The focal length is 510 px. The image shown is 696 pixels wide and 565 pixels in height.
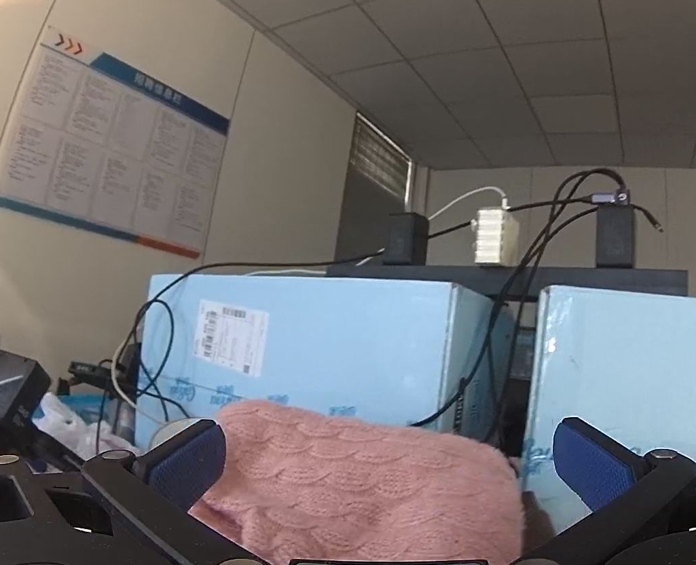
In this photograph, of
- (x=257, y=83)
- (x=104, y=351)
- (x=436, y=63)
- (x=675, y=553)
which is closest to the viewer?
(x=675, y=553)

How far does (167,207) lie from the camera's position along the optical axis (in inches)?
86.10

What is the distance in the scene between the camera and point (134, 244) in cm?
205.8

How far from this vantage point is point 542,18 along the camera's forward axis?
2.316 meters

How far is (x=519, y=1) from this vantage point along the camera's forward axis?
2223mm

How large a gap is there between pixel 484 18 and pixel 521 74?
1.898 ft

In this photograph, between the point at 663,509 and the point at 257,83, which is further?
the point at 257,83

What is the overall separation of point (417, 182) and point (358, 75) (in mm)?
1259

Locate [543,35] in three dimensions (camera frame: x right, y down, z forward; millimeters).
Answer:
(1061, -1396, 2444)

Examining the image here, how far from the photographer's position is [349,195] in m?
3.285

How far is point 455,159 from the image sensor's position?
401.5 cm

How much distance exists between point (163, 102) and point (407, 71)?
5.111 feet

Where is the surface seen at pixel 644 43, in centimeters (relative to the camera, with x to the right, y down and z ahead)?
(161.9, -137.0, 225.7)

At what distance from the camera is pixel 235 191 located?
2514 millimetres

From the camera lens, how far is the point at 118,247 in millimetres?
2000

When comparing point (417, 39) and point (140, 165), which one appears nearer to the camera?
point (140, 165)

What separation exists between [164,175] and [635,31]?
253.0 centimetres

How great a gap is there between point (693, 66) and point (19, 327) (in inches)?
142.92

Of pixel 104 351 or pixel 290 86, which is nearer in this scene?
pixel 104 351

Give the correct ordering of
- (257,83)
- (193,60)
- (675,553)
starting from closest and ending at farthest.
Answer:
(675,553)
(193,60)
(257,83)

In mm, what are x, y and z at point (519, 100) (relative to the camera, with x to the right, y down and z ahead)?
(1120, -1227, 3087)

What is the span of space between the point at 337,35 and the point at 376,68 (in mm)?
379

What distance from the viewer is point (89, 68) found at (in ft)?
5.830
